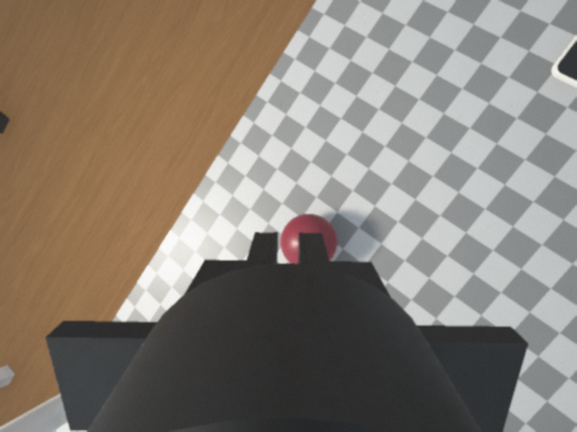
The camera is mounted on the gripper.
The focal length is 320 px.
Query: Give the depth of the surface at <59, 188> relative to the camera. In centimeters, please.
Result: 170.7 centimeters
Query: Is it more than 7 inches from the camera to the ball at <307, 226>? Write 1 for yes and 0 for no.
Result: 1
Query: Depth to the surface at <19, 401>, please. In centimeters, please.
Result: 175.6 centimeters
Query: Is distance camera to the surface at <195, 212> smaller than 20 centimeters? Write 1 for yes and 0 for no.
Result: 0
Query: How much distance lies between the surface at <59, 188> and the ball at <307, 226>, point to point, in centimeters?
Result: 184.8 centimeters
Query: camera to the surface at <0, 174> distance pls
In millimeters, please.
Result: 1836 millimeters
